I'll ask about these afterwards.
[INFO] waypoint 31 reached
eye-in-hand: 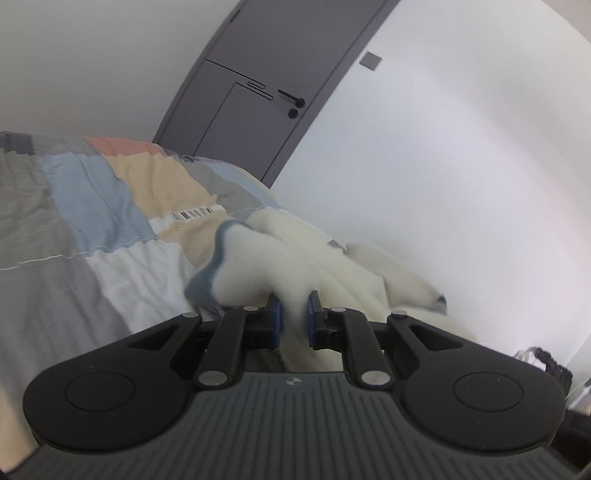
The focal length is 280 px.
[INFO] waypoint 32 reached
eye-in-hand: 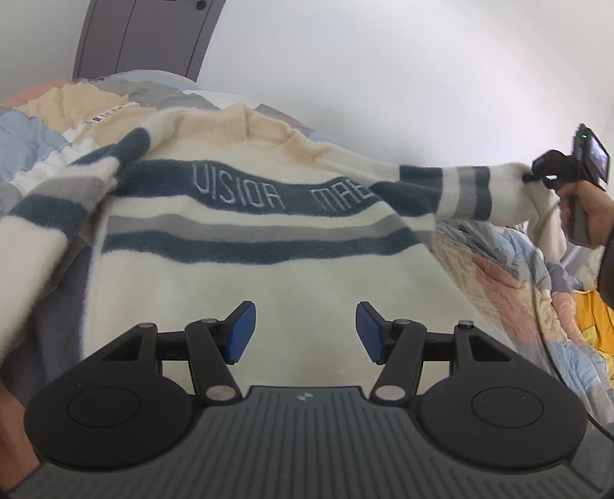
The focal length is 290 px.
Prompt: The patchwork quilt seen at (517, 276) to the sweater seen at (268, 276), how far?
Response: approximately 0.68 metres

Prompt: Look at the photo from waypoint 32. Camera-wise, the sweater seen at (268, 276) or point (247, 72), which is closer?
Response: the sweater seen at (268, 276)

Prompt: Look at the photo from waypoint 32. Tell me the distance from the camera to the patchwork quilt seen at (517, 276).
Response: approximately 0.61 metres

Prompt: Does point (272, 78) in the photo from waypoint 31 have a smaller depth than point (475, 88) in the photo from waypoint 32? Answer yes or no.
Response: no

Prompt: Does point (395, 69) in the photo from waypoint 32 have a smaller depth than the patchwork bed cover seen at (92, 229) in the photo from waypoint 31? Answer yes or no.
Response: no

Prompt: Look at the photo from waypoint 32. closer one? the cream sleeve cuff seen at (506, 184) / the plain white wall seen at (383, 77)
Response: the cream sleeve cuff

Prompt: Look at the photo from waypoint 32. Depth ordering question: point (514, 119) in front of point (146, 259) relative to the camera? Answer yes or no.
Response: no

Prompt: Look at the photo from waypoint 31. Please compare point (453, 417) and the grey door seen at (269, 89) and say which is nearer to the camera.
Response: point (453, 417)

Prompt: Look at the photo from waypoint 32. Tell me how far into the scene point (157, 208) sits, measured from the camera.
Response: approximately 0.27 metres

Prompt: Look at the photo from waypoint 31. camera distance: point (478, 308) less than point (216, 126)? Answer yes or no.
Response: yes

